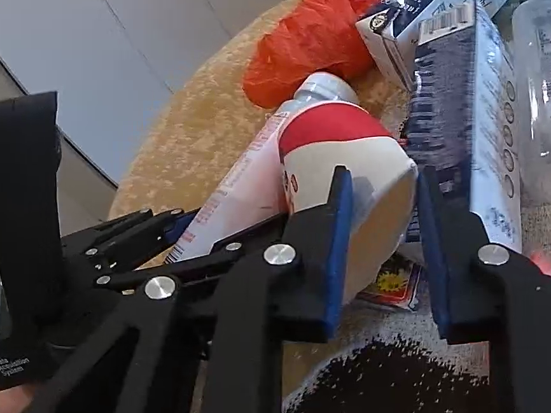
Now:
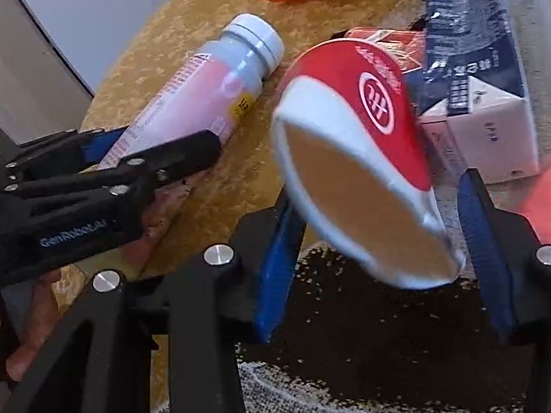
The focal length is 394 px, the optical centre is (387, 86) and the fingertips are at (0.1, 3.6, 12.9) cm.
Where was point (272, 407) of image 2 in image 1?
out of view
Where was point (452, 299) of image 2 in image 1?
[464, 395]
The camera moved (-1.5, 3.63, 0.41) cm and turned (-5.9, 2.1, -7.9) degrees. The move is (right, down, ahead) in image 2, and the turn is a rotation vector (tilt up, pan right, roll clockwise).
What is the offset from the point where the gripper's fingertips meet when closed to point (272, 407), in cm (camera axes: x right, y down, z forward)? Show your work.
Same point in image 1: out of view, so can't triangulate
Depth ≈ 11.1 cm
Right of the camera ≈ -4.5 cm
Down from the camera ≈ 12.6 cm
From the fingertips = (right, down, depth) - fingertips = (-4.5, 12.6, 11.1) - (0.1, 3.6, 12.9) = (-4.6, 9.0, -1.8) cm
Would closing now pinch that exact spot? no
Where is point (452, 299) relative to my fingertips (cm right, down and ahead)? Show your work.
Same point in image 1: (464, 395)
Lens distortion: noticeable, but triangulation still works here
With the camera's turn undone = (464, 395) rotated by (5.9, -2.1, 7.9) degrees = (407, 339)
Parallax in x = 407 - 452 = -45 px
Pixels from centre = 407 - 387 = 20 px
Depth = (focal length · move right - pixels from centre · move ahead) / parallax = (394 · (-1.5) - 20 · 0.41) / (-45) = (-591 - 8.2) / (-45) = -599.2 / (-45) = 13.3 cm
Right of the camera ≈ 2.5 cm
Down from the camera ≈ 8.1 cm
From the fingertips = (right, down, depth) - fingertips = (2.5, 8.1, 13.3) - (0.1, 3.6, 12.9) = (2.4, 4.5, 0.4) cm
Would closing now pinch that exact spot? no
